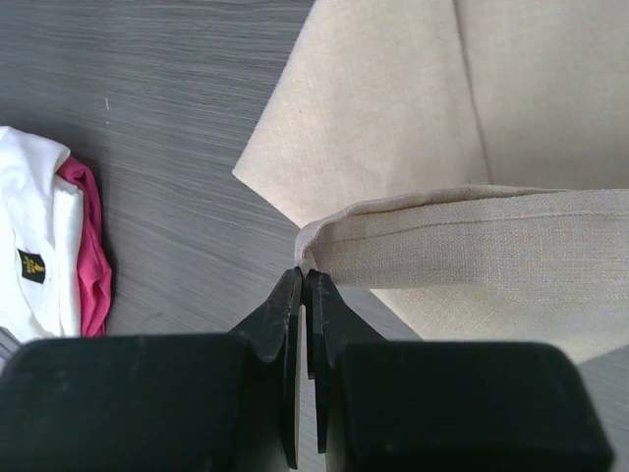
Prompt: Estimate depth: the point at (234, 156). I need it in inches. No need to be exact. Reply in plain English.
Response: Looks like 12 inches.

Prompt: camera to the point at (538, 147) distance pls
I need it in inches. No need to be exact. Reply in plain English.
Response: 8 inches from the camera.

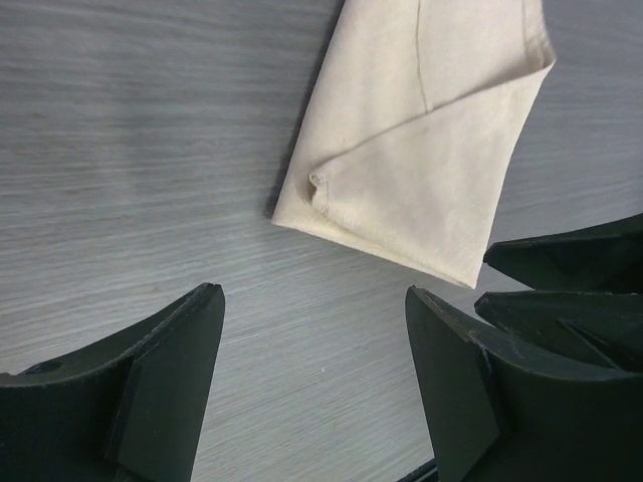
Prompt: Estimate depth: the point at (67, 199). I need it in inches. No need to be exact. Reply in plain English.
Response: Looks like 8 inches.

Prompt: camera to the point at (358, 157) distance pls
I need it in inches. No need to be exact. Reply in plain English.
Response: 11 inches from the camera.

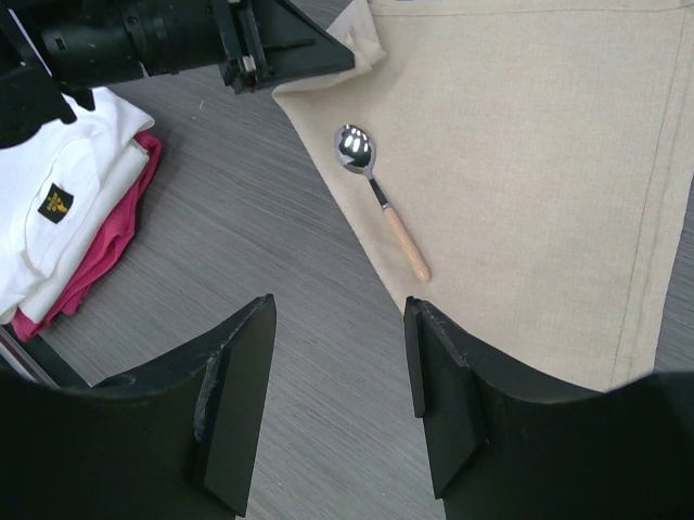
Prompt: Estimate depth: the point at (315, 65). I need it in inches. No need to be exact. Reply in plain English.
Response: Looks like 13 inches.

Prompt: camera to the point at (255, 163) distance pls
I need it in inches. No need to be exact. Reply in plain English.
Response: 18 inches from the camera.

